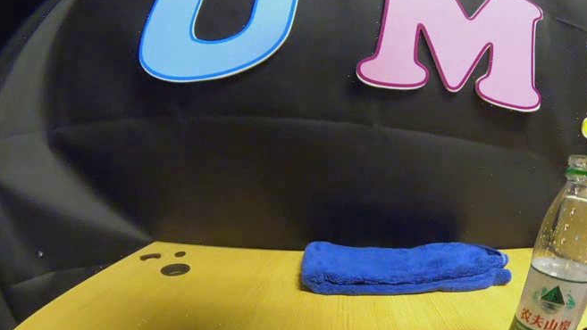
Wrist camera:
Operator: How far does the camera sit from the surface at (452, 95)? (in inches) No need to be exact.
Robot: 16 inches
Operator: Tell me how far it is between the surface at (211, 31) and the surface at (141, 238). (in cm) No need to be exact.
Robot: 50 centimetres
